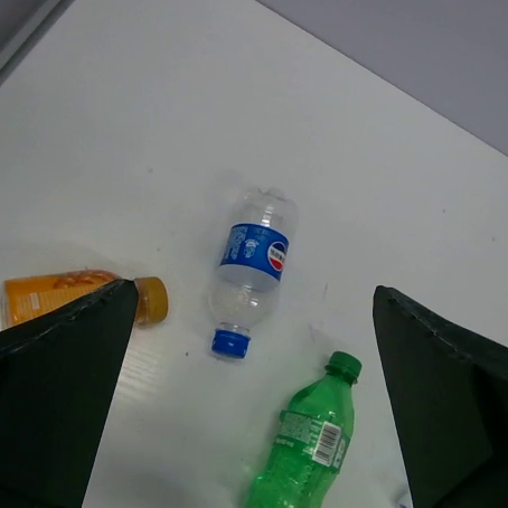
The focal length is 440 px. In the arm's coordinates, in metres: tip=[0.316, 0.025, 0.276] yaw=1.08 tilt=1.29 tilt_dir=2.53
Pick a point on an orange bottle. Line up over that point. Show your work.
Orange bottle: at (52, 295)
Going straight down, the gripper lands at: (151, 369)
Error right in the picture: about -0.080 m
Error up in the picture: about 0.039 m
Picture right, in the arm's axes = (cos(yaw), sin(yaw)) = (cos(1.08), sin(1.08)) = (0.471, 0.882)
Picture up, in the arm's axes = (-sin(yaw), cos(yaw)) = (-0.882, 0.471)
Move = error right * picture right + error up * picture up = -0.080 * (0.471, 0.882) + 0.039 * (-0.882, 0.471) = (-0.072, -0.052) m
New position = tip + move = (0.316, 0.025) + (-0.072, -0.052) = (0.244, -0.027) m
Distance to move = sqrt((-0.072)^2 + (-0.052)^2) = 0.089 m
Lined up to begin with (within 0.02 m)? 0.089 >= 0.02, so no
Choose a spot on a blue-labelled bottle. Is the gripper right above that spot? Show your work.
Blue-labelled bottle: at (253, 264)
Going straight down, the gripper lands at: (151, 369)
Error right in the picture: about 0.070 m
Error up in the picture: about 0.084 m
Picture right, in the arm's axes = (cos(yaw), sin(yaw)) = (cos(1.08), sin(1.08)) = (0.471, 0.882)
Picture up, in the arm's axes = (-sin(yaw), cos(yaw)) = (-0.882, 0.471)
Move = error right * picture right + error up * picture up = 0.070 * (0.471, 0.882) + 0.084 * (-0.882, 0.471) = (-0.041, 0.101) m
New position = tip + move = (0.316, 0.025) + (-0.041, 0.101) = (0.275, 0.126) m
Distance to move = sqrt((-0.041)^2 + 0.101^2) = 0.109 m
Lined up (within 0.02 m)? 0.109 >= 0.02, so no
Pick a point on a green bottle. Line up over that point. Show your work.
Green bottle: at (309, 447)
Going straight down, the gripper lands at: (151, 369)
Error right in the picture: about 0.122 m
Error up in the picture: about -0.060 m
Picture right, in the arm's axes = (cos(yaw), sin(yaw)) = (cos(1.08), sin(1.08)) = (0.471, 0.882)
Picture up, in the arm's axes = (-sin(yaw), cos(yaw)) = (-0.882, 0.471)
Move = error right * picture right + error up * picture up = 0.122 * (0.471, 0.882) + (-0.060) * (-0.882, 0.471) = (0.110, 0.079) m
New position = tip + move = (0.316, 0.025) + (0.110, 0.079) = (0.426, 0.104) m
Distance to move = sqrt(0.110^2 + 0.079^2) = 0.135 m
Lined up to begin with (within 0.02 m)? 0.135 >= 0.02, so no
